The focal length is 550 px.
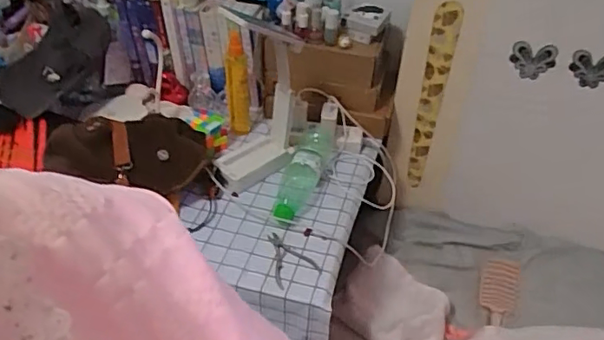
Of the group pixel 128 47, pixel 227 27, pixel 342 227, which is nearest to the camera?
pixel 342 227

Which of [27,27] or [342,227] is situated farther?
[27,27]

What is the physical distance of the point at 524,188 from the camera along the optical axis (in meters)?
1.272

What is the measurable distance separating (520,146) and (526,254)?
0.763 feet

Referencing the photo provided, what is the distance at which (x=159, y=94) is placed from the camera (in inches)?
43.86

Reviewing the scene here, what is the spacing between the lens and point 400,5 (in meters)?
1.095

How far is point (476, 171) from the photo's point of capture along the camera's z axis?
4.247 ft

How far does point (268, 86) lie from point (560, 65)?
1.802ft

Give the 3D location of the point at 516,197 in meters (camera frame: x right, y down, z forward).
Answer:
(0.503, 0.064, 1.294)

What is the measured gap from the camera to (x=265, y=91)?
1116 millimetres

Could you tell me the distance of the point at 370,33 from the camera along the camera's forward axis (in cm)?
106.1

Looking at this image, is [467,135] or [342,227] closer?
[342,227]

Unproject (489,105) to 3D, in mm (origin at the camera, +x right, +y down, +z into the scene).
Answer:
(388, -134, 1147)

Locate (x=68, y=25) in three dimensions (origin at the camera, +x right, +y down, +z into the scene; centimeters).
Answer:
(-48.0, -29.8, 113.8)

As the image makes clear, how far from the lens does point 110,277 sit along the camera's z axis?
0.699ft

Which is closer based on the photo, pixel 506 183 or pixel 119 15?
pixel 119 15

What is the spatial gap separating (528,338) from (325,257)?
1.513 ft

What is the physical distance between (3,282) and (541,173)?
48.21 inches

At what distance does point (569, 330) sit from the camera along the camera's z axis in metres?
1.050

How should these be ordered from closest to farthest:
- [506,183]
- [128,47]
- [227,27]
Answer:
[227,27]
[128,47]
[506,183]

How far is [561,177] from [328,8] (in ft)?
2.071

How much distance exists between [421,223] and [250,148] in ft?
1.412

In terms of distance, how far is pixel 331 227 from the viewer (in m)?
0.927
